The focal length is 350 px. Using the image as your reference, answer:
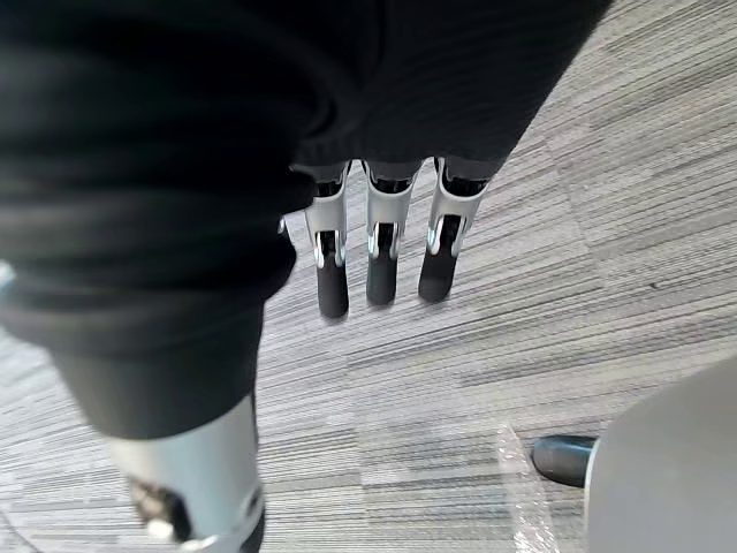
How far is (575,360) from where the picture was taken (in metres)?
0.531

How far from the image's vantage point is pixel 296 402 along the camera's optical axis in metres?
0.785

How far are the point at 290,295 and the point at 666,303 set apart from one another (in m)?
0.707

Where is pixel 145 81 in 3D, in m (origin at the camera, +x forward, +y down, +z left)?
(0.039, -0.024, 0.024)

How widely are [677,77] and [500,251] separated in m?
0.372

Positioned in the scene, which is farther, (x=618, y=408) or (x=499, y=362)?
(x=499, y=362)

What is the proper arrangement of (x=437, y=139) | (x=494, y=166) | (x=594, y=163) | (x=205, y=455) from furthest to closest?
(x=594, y=163) > (x=494, y=166) > (x=437, y=139) > (x=205, y=455)

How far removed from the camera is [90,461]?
1.185 meters

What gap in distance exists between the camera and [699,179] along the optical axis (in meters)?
0.497

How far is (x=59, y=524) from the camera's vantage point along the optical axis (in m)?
1.210

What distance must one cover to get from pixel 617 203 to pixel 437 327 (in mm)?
346

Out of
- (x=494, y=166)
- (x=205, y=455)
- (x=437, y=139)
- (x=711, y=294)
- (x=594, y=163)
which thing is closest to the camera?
(x=205, y=455)

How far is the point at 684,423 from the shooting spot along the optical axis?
229 millimetres

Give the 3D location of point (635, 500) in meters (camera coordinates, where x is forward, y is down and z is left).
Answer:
(0.229, 0.138, -0.181)

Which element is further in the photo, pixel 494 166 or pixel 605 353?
pixel 605 353

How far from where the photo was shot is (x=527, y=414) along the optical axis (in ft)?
1.805

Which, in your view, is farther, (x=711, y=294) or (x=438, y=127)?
(x=711, y=294)

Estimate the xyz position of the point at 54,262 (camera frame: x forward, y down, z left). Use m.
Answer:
(0.046, -0.004, 0.040)

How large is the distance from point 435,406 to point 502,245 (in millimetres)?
309

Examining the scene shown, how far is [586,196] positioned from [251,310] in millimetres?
656

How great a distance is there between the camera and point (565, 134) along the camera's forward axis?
604 millimetres

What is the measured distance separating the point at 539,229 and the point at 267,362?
25.77 inches

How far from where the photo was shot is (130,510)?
39.72 inches
